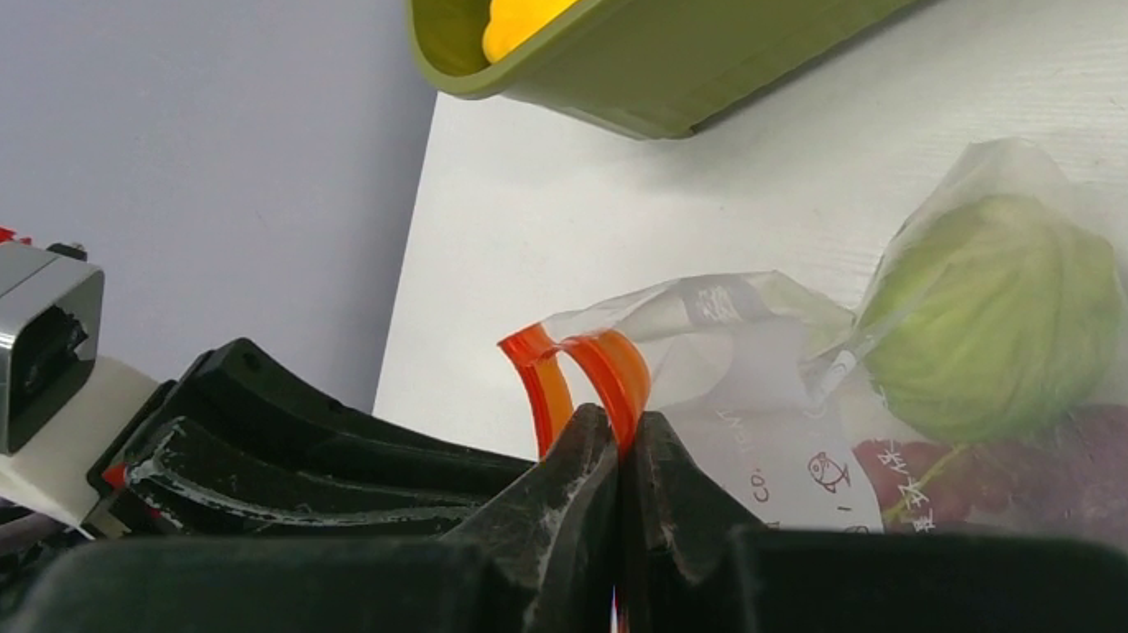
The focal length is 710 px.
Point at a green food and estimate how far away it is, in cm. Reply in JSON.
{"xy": [989, 328], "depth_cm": 30.1}
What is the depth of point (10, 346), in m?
0.17
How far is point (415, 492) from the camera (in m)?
0.23
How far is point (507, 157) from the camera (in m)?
0.60
